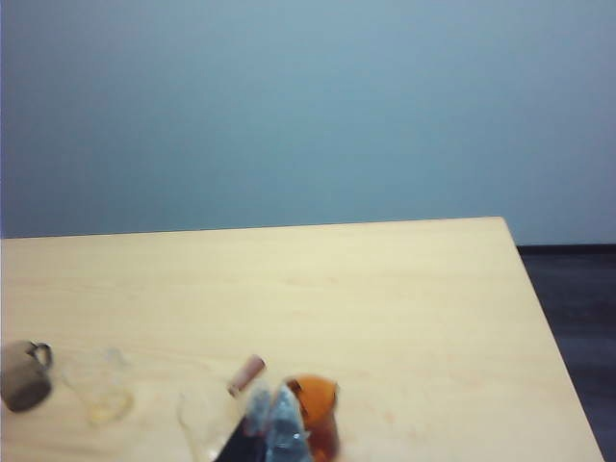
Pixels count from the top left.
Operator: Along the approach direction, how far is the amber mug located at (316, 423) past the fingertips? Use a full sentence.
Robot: Ignoring sideways offset, the amber mug located at (316, 423) is ahead of the fingertips along the approach axis by 6.6 in.
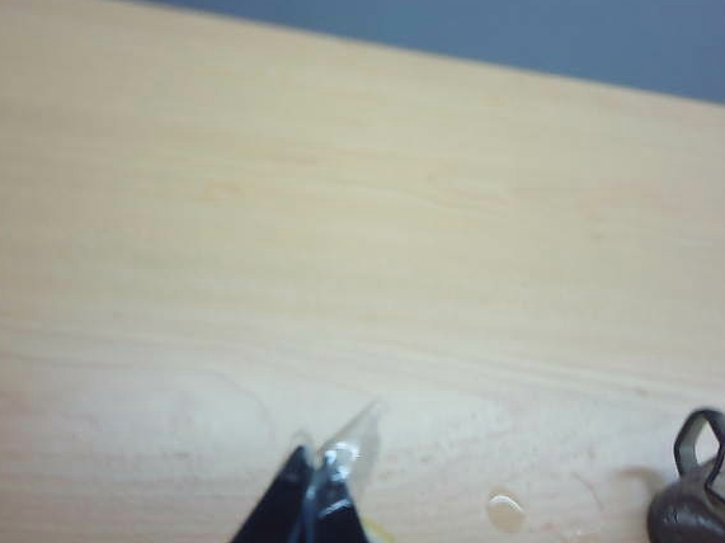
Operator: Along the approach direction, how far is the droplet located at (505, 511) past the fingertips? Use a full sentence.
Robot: Ignoring sideways offset, the droplet located at (505, 511) is ahead of the fingertips along the approach axis by 4.1 in.
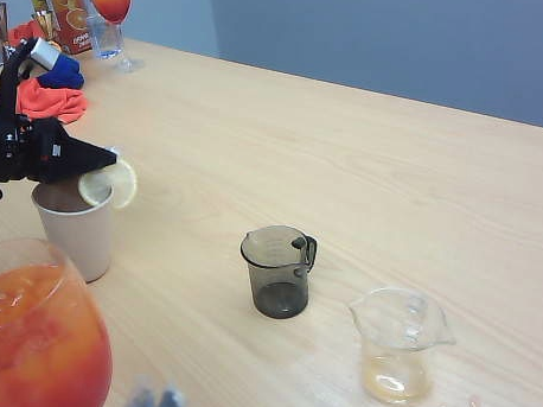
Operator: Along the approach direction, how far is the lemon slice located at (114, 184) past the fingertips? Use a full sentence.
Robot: Ignoring sideways offset, the lemon slice located at (114, 184) is ahead of the fingertips along the approach axis by 15.5 in.
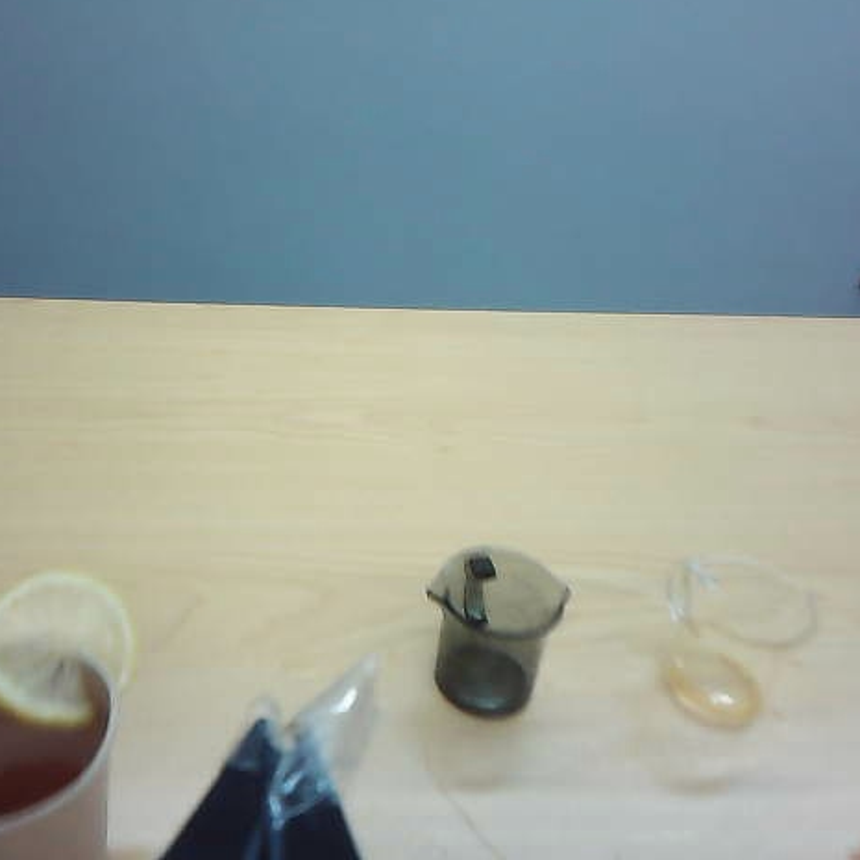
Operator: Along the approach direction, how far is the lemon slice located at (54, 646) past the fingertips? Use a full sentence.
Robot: Ignoring sideways offset, the lemon slice located at (54, 646) is ahead of the fingertips along the approach axis by 6.4 in.
